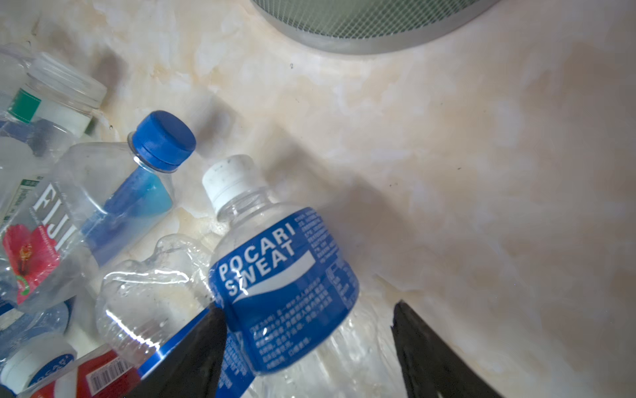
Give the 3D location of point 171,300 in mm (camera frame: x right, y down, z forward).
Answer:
(-71, 54, 115)

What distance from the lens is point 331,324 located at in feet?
0.29

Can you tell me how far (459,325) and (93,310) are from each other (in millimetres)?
279

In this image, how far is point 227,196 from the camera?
11.1cm

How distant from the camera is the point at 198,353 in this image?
0.07 m

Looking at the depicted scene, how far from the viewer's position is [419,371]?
0.08 m

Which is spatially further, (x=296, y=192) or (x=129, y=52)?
(x=129, y=52)

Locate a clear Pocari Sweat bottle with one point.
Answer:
(286, 275)

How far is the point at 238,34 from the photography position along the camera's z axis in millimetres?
164

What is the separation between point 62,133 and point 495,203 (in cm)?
34.6

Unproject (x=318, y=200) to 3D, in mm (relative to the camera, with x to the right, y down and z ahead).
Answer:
(7, 7, 146)

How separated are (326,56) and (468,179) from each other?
0.366 ft

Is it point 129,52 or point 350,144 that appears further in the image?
point 129,52

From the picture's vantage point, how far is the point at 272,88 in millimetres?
156

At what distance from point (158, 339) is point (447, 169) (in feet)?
0.56

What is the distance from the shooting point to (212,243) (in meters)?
0.17

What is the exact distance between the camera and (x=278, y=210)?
0.10m
